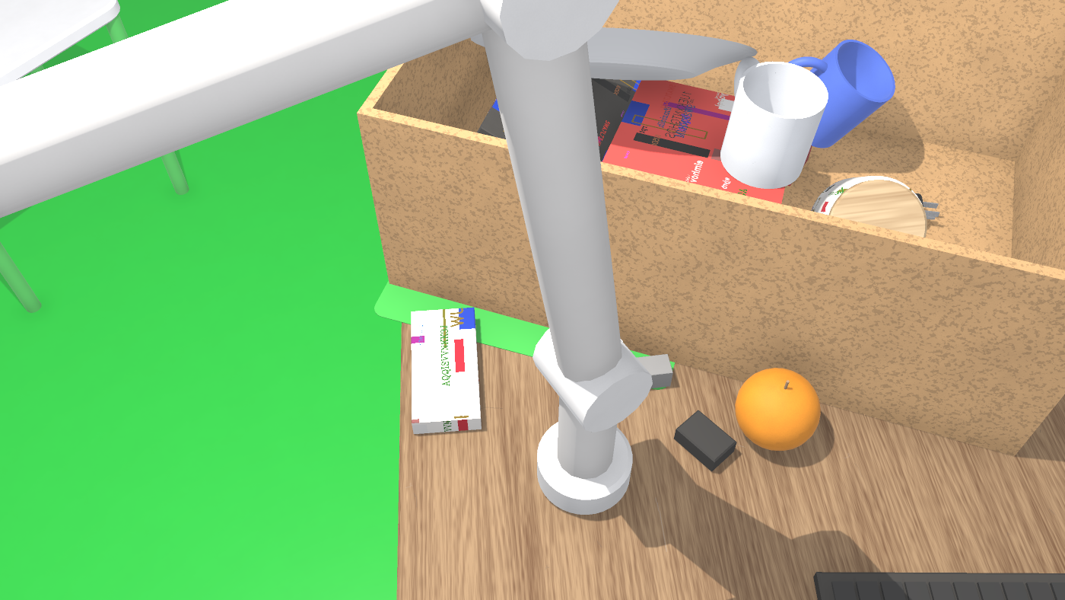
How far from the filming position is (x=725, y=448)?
0.800m

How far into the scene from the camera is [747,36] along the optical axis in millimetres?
1041

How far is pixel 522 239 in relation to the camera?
81.9 cm

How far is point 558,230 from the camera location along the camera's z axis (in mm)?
509

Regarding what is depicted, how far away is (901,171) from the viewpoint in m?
1.036

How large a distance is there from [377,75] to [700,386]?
1587 millimetres

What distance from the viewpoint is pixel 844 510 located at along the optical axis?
785 millimetres

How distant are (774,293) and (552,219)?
0.324 metres

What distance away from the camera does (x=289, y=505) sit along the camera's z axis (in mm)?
1527

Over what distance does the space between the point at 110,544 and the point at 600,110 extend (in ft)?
3.515

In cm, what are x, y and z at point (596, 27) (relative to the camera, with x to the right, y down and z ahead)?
(2.7, -11.6, 39.6)

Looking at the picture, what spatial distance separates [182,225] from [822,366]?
149.2 centimetres

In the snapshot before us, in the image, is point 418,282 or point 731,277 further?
point 418,282

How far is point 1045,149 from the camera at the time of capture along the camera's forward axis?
93.8 cm

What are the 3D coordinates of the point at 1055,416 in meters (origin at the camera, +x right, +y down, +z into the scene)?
(0.473, 0.105, 0.842)

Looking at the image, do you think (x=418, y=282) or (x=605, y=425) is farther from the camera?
(x=418, y=282)

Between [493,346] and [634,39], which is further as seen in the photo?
[493,346]
